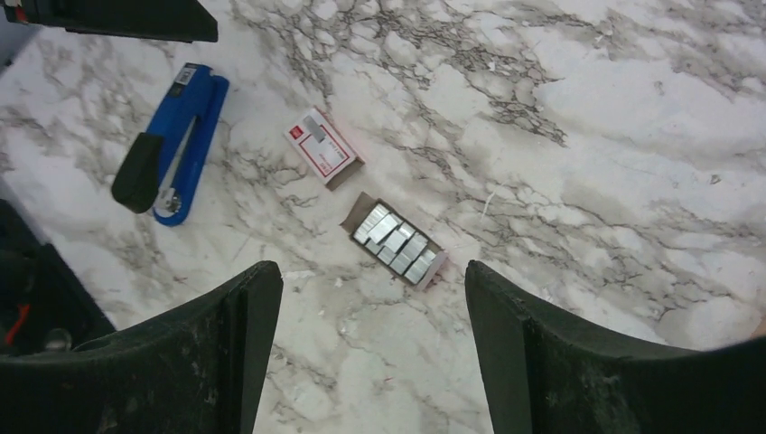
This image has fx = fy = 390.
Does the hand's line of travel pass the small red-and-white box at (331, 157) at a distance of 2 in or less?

no

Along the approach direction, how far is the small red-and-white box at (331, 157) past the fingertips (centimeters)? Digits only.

17

